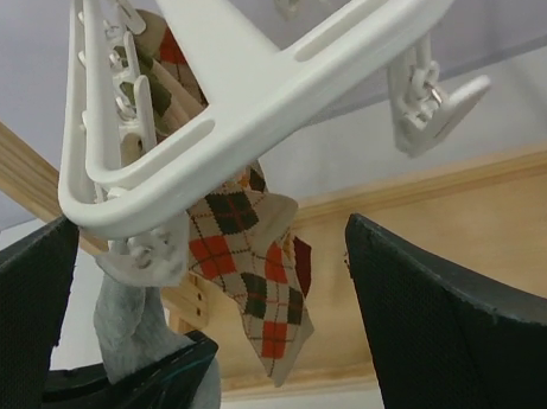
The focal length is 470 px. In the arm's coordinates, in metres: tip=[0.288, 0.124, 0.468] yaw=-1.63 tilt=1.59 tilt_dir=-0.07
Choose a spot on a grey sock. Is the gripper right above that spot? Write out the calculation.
Grey sock: at (137, 338)
Going straight down, the gripper lands at: (209, 225)
Error right in the image ≈ -0.082 m
Error up in the image ≈ 0.005 m (measured in the arm's xy plane; from this camera angle, the point appears below the landing spot)
Image right, in the arm's axes = (cos(yaw), sin(yaw)) = (cos(-1.63), sin(-1.63)) = (-0.059, -0.998)
Image up, in the arm's axes = (-sin(yaw), cos(yaw)) = (0.998, -0.059)
Move = error right × image right + error up × image up = -0.082 × (-0.059, -0.998) + 0.005 × (0.998, -0.059) = (0.010, 0.082) m
Goal = tip + move = (0.288, 0.124) + (0.010, 0.082) = (0.298, 0.206) m
Distance to move = √(0.010² + 0.082²) = 0.083 m
Lined up (within 0.02 m)? 0.083 ≥ 0.02, so no
